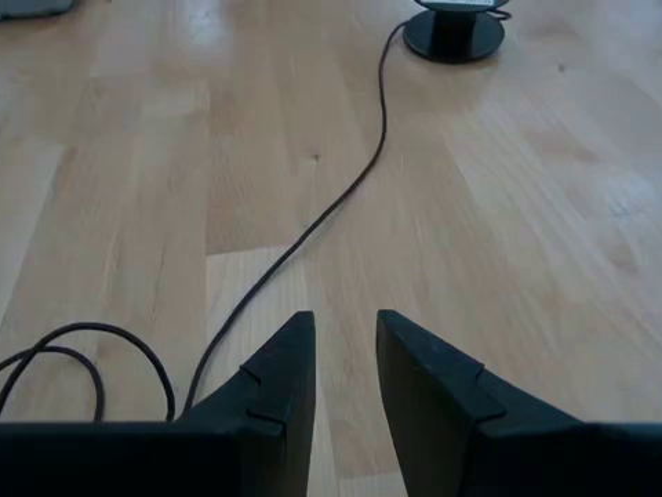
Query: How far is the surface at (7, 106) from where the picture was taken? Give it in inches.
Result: 11.2 inches
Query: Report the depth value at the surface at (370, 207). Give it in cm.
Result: 22.4 centimetres
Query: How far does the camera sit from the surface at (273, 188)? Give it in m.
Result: 0.233 metres
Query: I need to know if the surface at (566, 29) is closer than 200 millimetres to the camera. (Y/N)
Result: N
